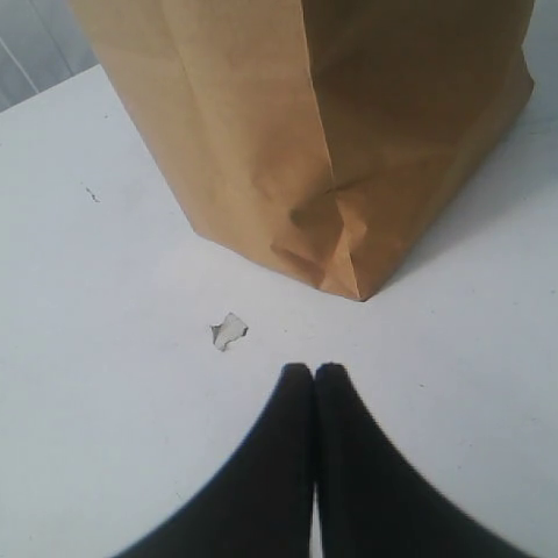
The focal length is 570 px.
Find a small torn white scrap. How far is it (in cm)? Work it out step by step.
Position in the image: (233, 328)
Endpoints: (213, 341), (241, 321)
Size in the image = √((241 − 213)² + (341 − 321)²) = 34 px
True size ≈ 1.9 cm
Depth = focal length × true size / size in the image = 570 × 1.9 / 34 = 31.9 cm
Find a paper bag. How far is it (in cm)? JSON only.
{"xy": [313, 128], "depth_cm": 22.8}
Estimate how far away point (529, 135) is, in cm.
37.6
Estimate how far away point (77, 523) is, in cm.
26.3
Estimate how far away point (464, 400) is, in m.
0.257
